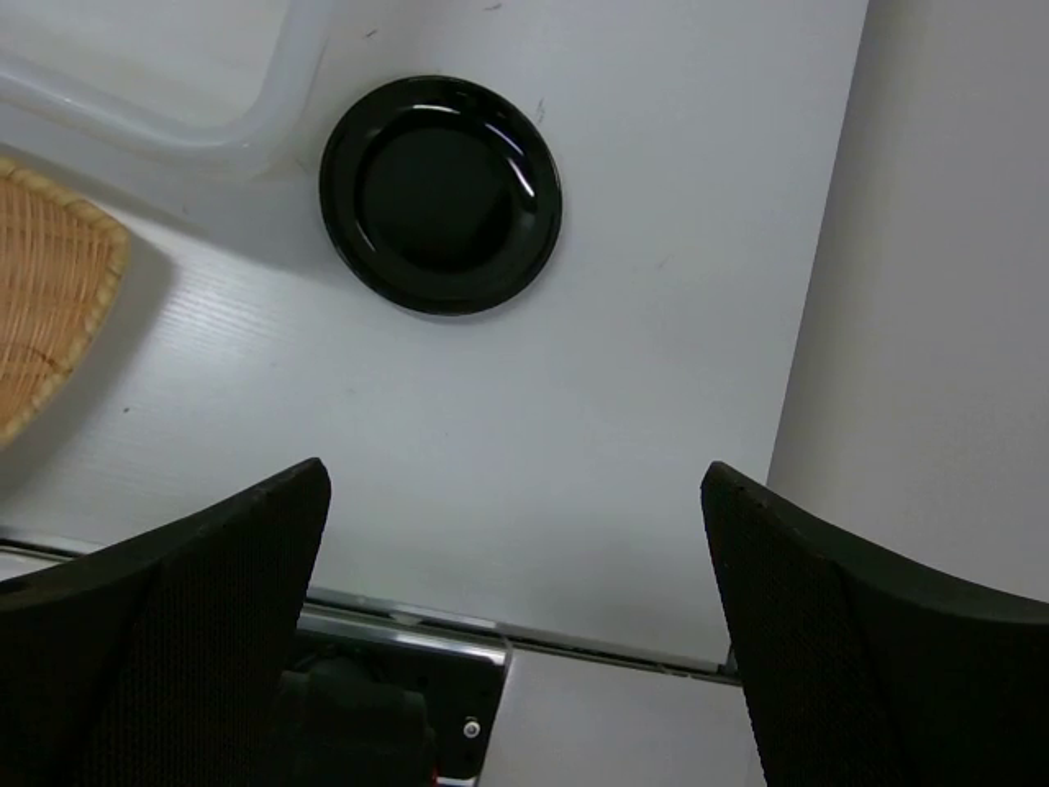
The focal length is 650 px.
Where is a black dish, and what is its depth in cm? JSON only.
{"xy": [438, 179], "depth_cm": 39.9}
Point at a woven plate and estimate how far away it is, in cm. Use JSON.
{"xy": [63, 250], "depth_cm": 32.6}
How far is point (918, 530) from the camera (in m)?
0.461
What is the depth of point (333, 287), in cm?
39.2
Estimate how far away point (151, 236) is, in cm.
36.5
